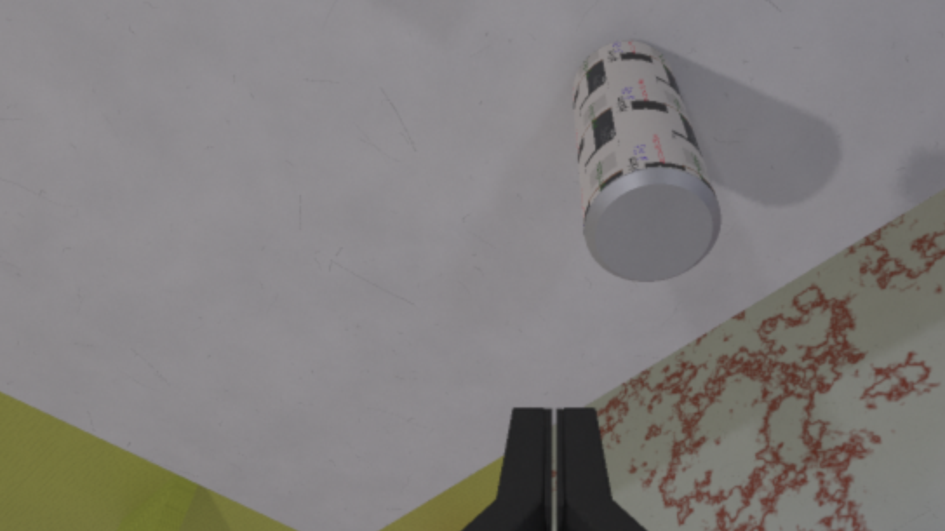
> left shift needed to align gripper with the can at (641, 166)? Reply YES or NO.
NO.
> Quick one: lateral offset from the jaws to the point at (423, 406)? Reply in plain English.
For the fingers to line up with the point at (423, 406), the hand should shift 9.7cm left.
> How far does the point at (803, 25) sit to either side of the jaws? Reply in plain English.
In the left-right direction, the point at (803, 25) is displaced from the claw by 12.4cm right.
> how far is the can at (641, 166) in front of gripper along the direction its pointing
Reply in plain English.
For the fingertips to be even with the can at (641, 166), the arm must advance 14.1cm.
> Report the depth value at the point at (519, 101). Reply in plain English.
From the viewpoint of this photo, the point at (519, 101) is 37.8cm away.
